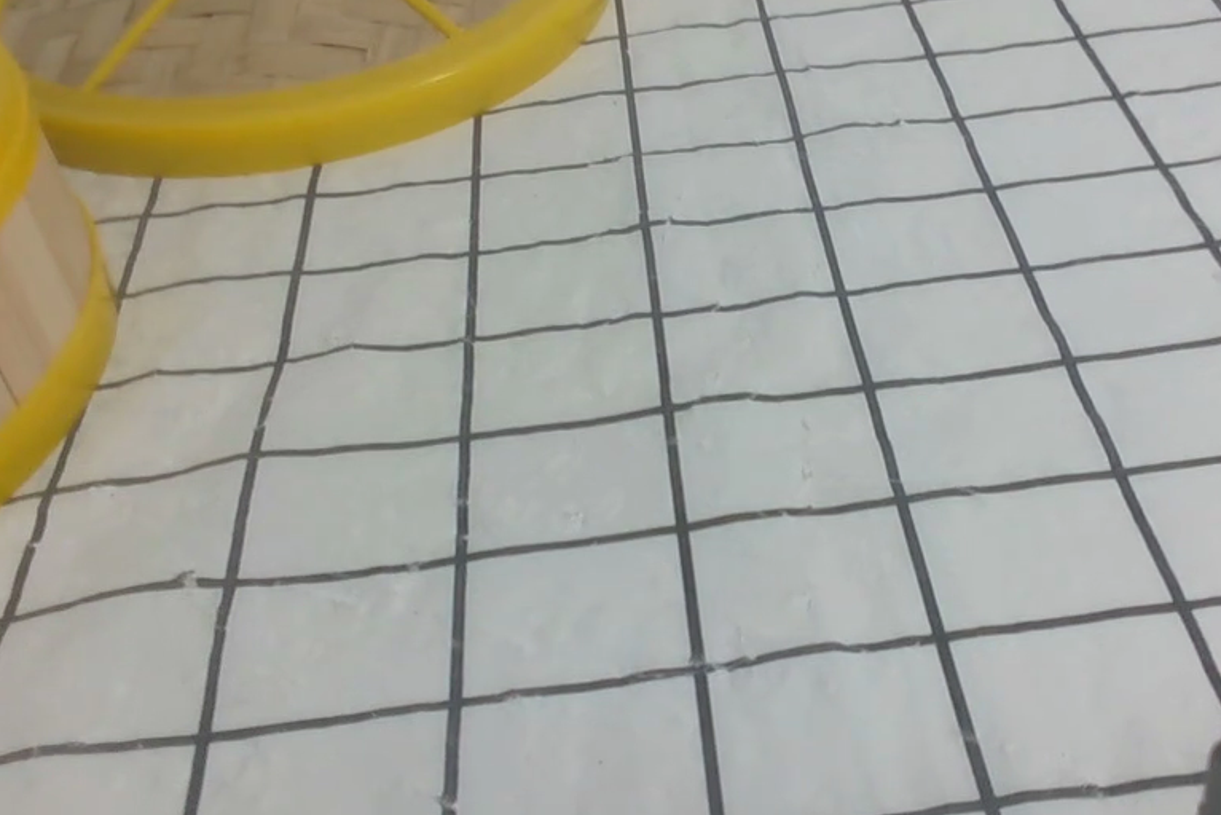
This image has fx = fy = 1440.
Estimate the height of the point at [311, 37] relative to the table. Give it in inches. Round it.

Approx. 1 inch.

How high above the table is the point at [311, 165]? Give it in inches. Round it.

Approx. 0 inches.

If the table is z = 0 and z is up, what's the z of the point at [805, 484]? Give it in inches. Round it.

Approx. 0 inches.

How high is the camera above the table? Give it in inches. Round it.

Approx. 9 inches.

